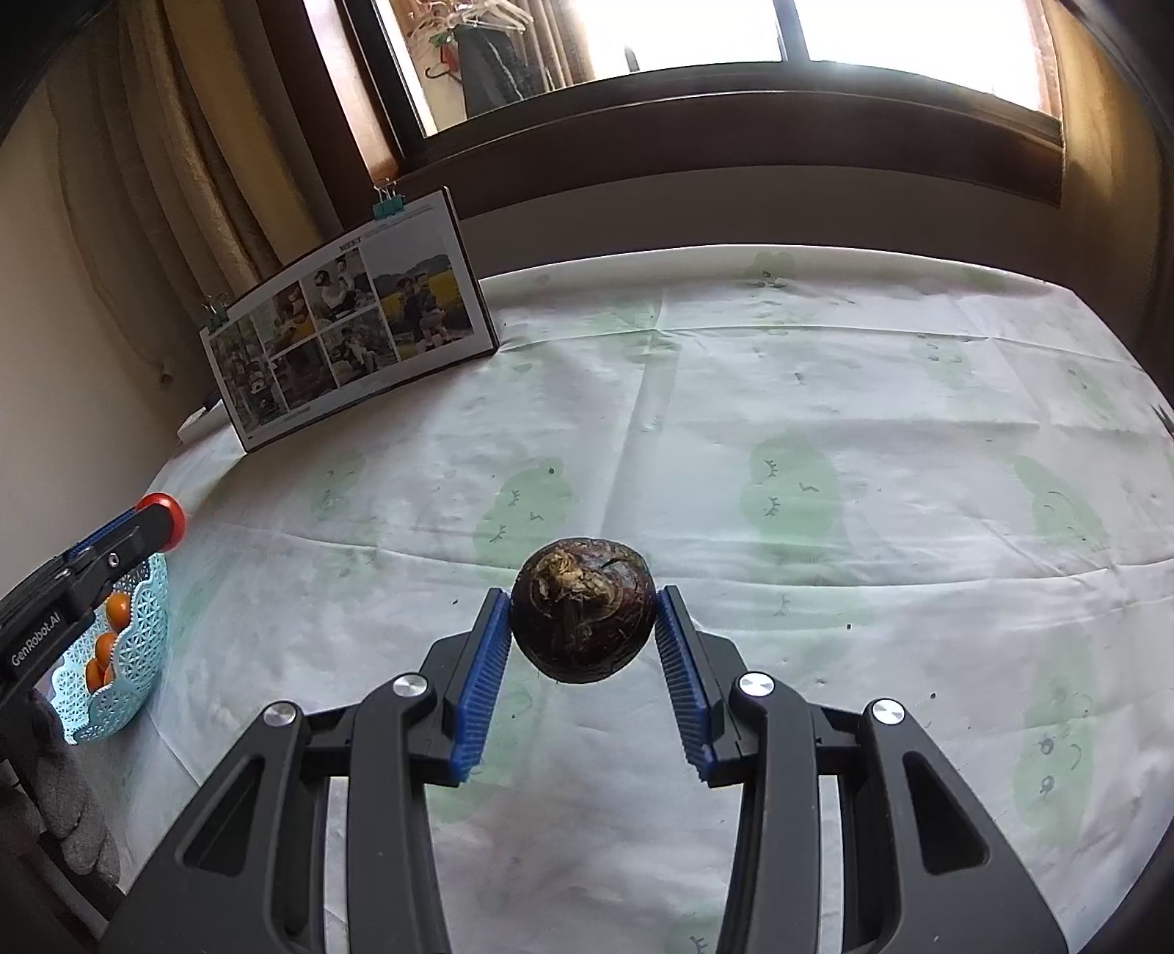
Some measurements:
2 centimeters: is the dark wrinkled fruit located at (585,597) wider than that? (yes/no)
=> Yes.
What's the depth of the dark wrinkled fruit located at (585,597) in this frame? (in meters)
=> 0.109
